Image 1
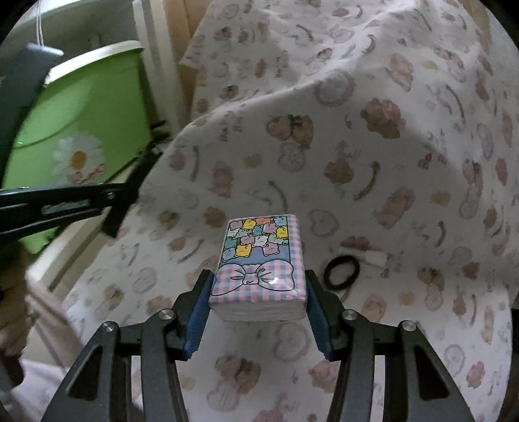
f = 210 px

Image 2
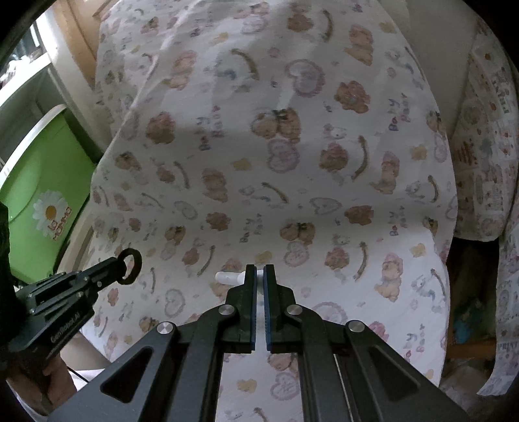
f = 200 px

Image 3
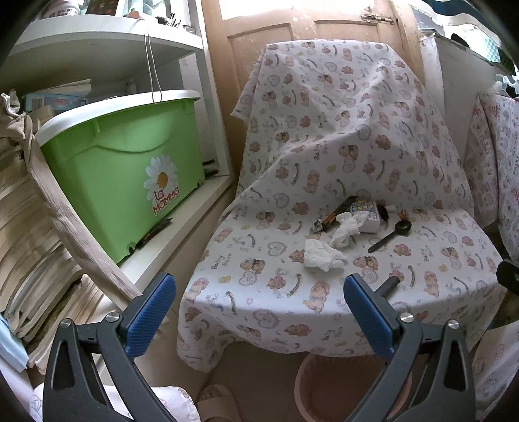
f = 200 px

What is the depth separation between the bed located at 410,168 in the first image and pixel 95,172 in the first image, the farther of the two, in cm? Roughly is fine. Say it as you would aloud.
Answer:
Nineteen centimetres.
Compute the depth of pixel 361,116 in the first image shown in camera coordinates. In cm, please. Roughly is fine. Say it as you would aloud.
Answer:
Twelve centimetres.
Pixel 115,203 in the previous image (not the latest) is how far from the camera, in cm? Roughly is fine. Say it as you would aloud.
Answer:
Twenty-four centimetres.
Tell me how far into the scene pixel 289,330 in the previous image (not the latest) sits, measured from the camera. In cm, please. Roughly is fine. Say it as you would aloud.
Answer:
Seven centimetres.
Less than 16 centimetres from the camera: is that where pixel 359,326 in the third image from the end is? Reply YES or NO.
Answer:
YES.
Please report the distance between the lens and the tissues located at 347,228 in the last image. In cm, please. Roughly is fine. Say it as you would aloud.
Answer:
Twenty-eight centimetres.
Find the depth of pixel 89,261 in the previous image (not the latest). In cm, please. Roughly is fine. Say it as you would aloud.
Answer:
Twenty-nine centimetres.
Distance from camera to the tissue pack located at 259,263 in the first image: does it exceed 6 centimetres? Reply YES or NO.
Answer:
YES.
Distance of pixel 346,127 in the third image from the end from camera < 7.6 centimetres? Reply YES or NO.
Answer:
NO.
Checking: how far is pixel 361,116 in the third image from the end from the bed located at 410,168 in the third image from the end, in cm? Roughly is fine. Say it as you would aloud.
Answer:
Five centimetres.
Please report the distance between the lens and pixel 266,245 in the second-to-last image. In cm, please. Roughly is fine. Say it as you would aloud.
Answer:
Twenty-one centimetres.
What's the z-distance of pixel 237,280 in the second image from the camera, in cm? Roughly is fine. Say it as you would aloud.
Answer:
Thirteen centimetres.
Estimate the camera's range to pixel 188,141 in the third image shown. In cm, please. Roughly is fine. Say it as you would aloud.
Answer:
Forty-seven centimetres.
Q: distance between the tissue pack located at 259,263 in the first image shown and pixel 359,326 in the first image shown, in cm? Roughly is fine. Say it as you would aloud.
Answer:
Six centimetres.
